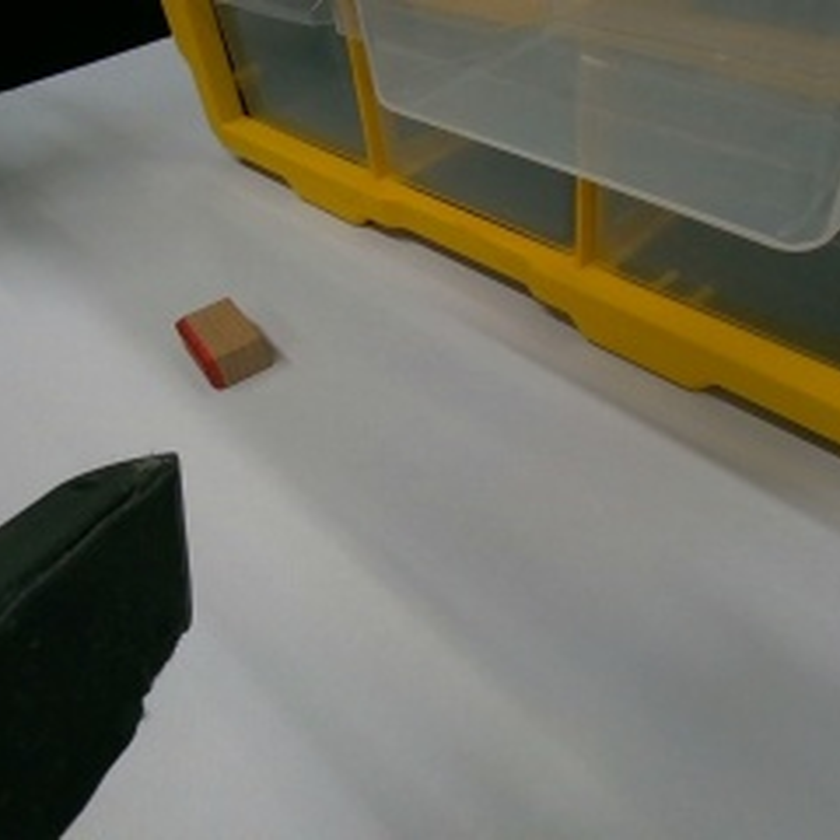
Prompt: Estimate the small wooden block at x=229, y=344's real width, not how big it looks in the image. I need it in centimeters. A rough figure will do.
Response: about 3 centimeters

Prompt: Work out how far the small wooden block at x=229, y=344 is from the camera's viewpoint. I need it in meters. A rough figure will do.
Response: about 0.29 meters

